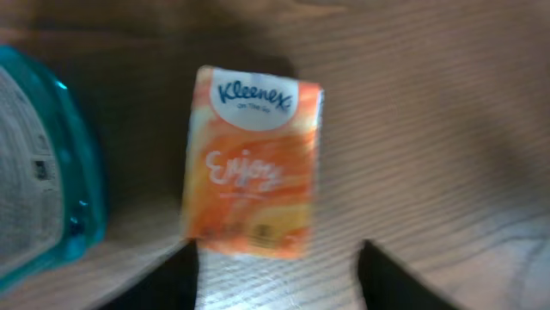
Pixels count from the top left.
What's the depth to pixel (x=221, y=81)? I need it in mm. 106 millimetres
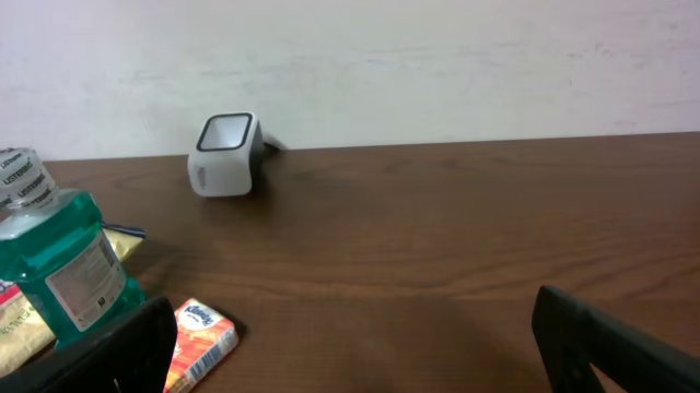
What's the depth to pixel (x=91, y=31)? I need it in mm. 553 millimetres
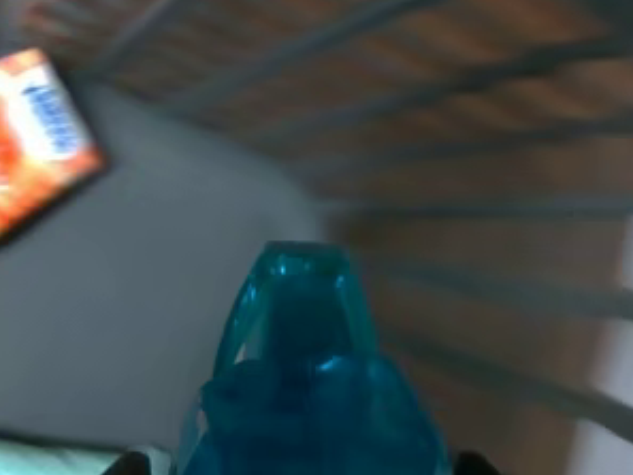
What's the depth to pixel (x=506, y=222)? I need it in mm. 257 millimetres
